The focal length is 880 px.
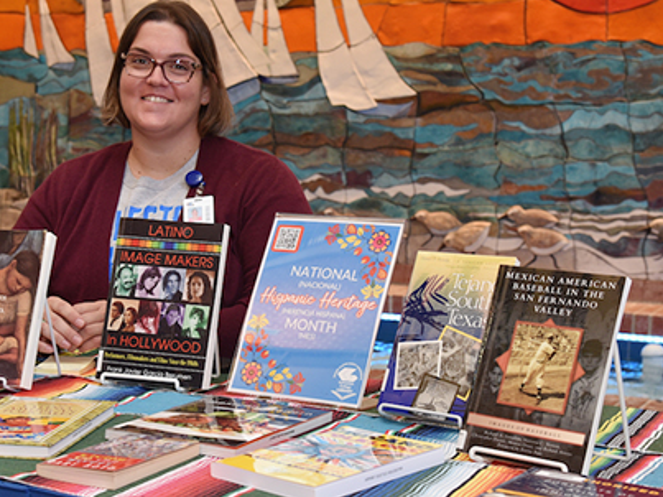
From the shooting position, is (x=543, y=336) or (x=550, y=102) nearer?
(x=543, y=336)

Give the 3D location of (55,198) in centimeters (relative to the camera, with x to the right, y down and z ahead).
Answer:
(-69, -12, 217)

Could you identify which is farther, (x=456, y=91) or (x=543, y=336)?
(x=456, y=91)

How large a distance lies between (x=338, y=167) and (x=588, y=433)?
3350 mm

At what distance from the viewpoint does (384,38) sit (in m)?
4.28

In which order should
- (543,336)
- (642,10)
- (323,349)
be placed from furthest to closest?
(642,10) > (323,349) > (543,336)

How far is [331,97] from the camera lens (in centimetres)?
437

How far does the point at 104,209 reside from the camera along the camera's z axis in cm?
208

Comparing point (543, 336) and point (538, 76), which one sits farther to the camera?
point (538, 76)

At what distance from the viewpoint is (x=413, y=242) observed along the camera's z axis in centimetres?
432

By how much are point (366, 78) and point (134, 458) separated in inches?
134

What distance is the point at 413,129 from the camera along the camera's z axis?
4.27m

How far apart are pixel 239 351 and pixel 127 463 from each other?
47 cm

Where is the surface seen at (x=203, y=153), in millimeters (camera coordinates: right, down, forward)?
(-308, -227, 2115)

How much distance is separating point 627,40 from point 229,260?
2.69 meters

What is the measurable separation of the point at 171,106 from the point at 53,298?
51cm

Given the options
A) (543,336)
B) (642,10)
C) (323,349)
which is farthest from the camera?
(642,10)

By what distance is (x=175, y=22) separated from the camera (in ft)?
6.68

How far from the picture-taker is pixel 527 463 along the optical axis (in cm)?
118

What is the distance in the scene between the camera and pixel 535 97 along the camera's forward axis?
410 centimetres

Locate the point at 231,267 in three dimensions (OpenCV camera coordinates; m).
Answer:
(-0.22, 0.04, 1.95)

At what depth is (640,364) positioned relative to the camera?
386 cm

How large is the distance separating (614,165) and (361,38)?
1.32 metres
